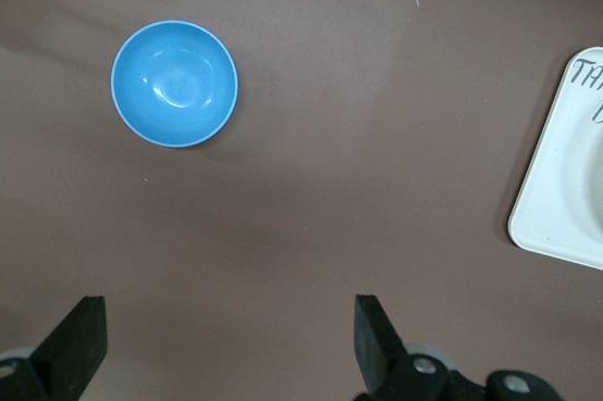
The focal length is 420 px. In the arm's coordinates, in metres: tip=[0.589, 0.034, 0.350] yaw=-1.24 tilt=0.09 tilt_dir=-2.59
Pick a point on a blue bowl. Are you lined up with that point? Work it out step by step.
Blue bowl: at (173, 72)
Going straight down, the gripper lands at: (243, 145)
Error right in the image ≈ -0.077 m
Error up in the image ≈ 0.090 m
Image right, in the arm's axes = (cos(yaw), sin(yaw)) = (cos(-1.24), sin(-1.24)) = (0.325, -0.946)
Image up, in the arm's axes = (-sin(yaw), cos(yaw)) = (0.946, 0.325)
Move = error right * image right + error up * image up = -0.077 * (0.325, -0.946) + 0.090 * (0.946, 0.325) = (0.060, 0.102) m
Target = tip + move = (0.589, 0.034) + (0.060, 0.102) = (0.649, 0.136) m
Distance to move = sqrt(0.060^2 + 0.102^2) = 0.118 m
Lined up (within 0.02 m)? 0.118 >= 0.02, so no
